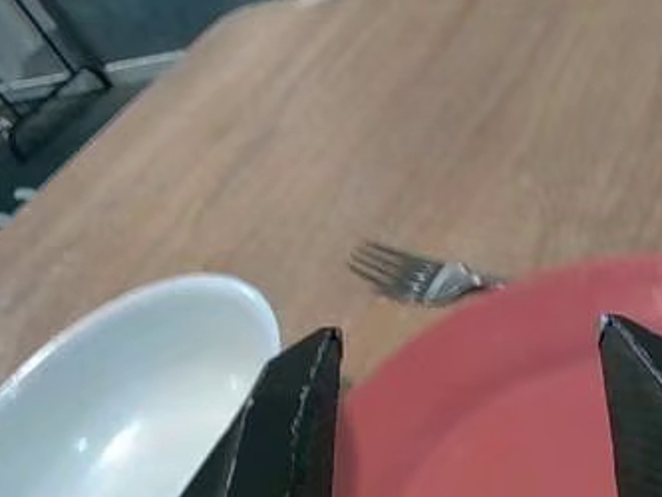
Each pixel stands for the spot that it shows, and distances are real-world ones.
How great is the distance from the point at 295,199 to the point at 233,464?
38.3 cm

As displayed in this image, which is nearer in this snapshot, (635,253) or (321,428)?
(321,428)

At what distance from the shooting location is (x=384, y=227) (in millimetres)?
393

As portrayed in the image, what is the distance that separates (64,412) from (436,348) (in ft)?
0.530

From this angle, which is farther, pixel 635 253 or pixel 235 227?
pixel 235 227

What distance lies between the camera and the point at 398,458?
0.874 feet

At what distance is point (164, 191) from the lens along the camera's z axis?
55.3cm

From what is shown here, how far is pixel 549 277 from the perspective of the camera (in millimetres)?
282

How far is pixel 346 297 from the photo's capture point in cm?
36.3

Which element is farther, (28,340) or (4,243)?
(4,243)

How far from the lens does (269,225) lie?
45.0cm

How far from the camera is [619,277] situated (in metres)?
0.271

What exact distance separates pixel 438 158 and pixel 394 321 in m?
0.117

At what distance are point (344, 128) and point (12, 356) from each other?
0.758ft

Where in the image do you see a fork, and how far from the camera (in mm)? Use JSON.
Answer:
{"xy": [416, 275], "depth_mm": 350}

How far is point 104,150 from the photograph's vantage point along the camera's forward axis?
0.673 metres

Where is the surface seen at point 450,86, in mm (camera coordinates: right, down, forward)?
(71, -95, 471)

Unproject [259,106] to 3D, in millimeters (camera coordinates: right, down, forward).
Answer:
(-50, -102, 588)
